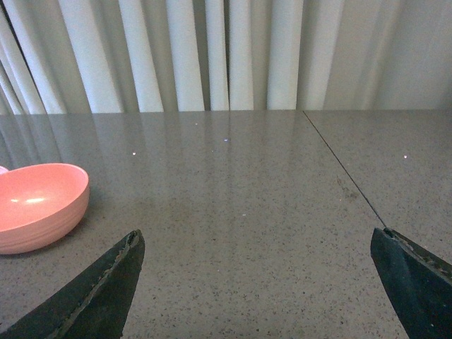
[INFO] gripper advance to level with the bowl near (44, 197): 22.4 centimeters.
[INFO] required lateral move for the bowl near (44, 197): Left.
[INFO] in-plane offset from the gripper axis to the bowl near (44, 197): Left by 24.7 centimeters, down by 14.1 centimeters.
